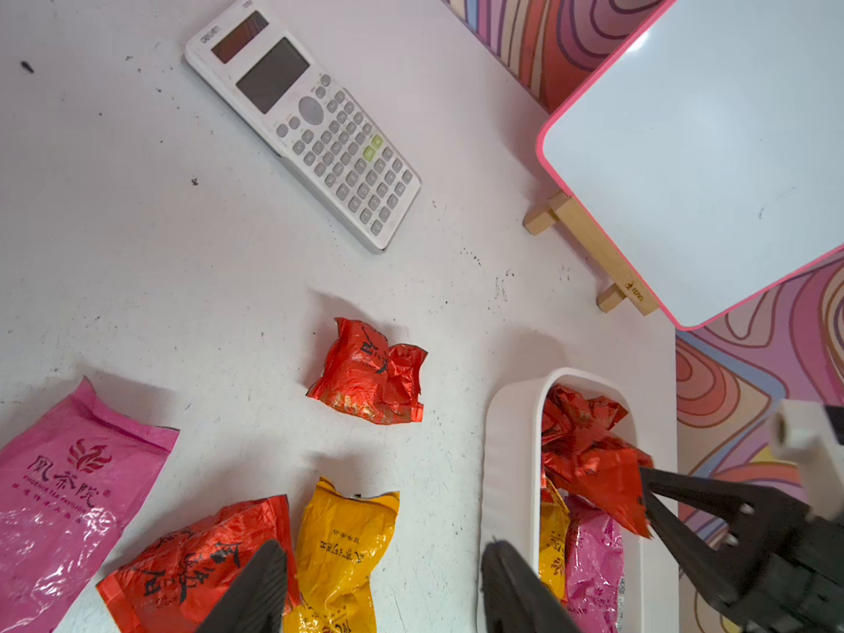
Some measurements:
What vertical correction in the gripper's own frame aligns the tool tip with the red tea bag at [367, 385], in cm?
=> It's 5.0 centimetres down in the gripper's frame.
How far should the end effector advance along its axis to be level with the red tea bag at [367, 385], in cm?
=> Roughly 15.4 centimetres ahead of the tips.
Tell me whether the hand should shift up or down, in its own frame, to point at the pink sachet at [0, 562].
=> It's down in the gripper's frame.
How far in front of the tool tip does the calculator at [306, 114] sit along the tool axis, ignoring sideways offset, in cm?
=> 24.7 centimetres in the pointing direction.
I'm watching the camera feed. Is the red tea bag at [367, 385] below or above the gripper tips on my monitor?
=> In the picture, the red tea bag at [367, 385] is above the gripper tips.
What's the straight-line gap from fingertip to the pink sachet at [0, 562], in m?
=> About 0.164 metres straight-line.
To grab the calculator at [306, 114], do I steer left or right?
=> Looks like left.
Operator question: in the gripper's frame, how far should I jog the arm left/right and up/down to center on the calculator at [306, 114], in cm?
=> Go 5.3 centimetres left and 9.9 centimetres up.
